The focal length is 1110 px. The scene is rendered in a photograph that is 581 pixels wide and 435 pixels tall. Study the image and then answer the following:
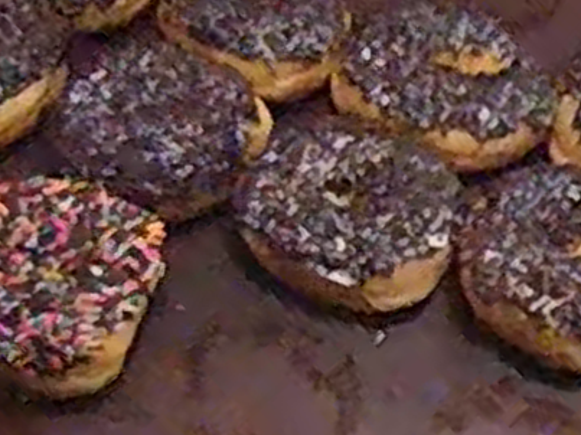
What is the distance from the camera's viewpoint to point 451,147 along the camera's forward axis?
48.6cm

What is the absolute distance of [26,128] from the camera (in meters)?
0.50

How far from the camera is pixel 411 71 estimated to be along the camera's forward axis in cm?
50.6

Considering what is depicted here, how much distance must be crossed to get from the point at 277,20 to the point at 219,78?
4.9cm

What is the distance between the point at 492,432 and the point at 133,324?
142 mm

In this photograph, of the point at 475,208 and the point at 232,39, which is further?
the point at 232,39

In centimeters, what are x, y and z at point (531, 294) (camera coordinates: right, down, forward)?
(9.4, 3.0, 43.1)

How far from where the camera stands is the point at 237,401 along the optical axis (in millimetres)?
427

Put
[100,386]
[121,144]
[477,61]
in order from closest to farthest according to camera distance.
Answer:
1. [100,386]
2. [121,144]
3. [477,61]

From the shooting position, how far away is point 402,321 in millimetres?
440

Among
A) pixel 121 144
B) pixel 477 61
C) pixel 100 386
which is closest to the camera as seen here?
pixel 100 386

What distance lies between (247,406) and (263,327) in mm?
33

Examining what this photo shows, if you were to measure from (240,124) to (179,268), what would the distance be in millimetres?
74

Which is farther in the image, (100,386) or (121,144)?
(121,144)

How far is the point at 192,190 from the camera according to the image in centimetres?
46.9

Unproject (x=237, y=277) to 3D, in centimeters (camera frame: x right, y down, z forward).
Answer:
(-2.2, 2.4, 44.8)

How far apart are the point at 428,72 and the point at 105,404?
20.8cm

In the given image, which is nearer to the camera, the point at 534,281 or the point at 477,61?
the point at 534,281

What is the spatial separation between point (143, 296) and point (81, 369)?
0.04 m

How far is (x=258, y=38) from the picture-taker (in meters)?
0.52

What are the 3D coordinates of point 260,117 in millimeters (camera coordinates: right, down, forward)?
(-14, -45, 498)

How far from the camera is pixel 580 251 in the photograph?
17.37 inches

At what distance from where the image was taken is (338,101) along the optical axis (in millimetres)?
509
